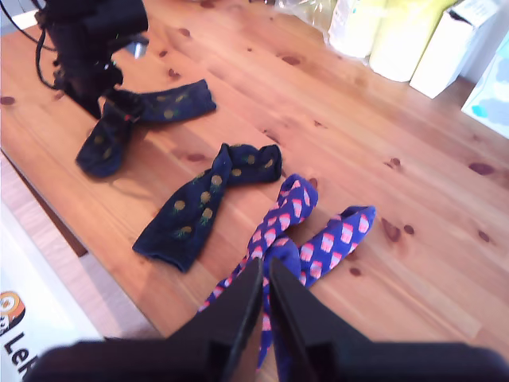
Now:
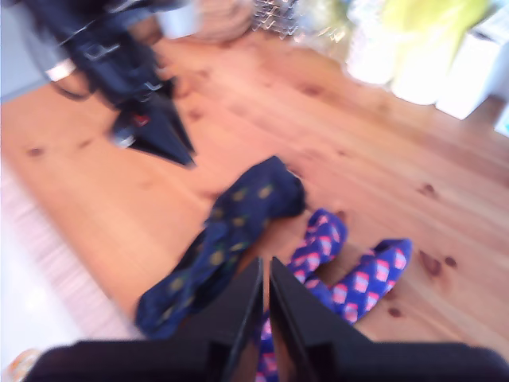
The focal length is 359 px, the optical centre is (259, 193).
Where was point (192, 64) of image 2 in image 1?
[173, 20]
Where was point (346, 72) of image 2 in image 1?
[328, 42]
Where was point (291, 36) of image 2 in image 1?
[275, 1]
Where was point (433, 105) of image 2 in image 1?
[408, 82]
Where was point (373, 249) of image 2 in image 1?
[340, 214]
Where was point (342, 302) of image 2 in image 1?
[308, 259]
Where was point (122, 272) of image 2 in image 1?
[98, 225]
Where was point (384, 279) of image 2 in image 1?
[347, 241]
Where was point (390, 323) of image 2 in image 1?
[351, 281]
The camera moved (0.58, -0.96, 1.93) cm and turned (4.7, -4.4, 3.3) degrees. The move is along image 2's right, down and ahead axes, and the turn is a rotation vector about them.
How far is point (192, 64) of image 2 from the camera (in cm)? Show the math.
Same point in image 1: (173, 20)
Lens distortion: small
Without the rotation = (173, 20) rotated by (-4.7, 4.4, -3.3) degrees = (196, 61)
Shift in x = 196 - 192 = 4 px, too small to triangulate
Depth by eye: about 83.1 cm
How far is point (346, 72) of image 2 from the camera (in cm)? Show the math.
Same point in image 1: (328, 42)
Lens distortion: small
Without the rotation = (328, 42) rotated by (-4.7, 4.4, -3.3) degrees = (347, 69)
Shift in y = 69 - 72 = -3 px, too small to triangulate
Depth by eye: about 78.3 cm
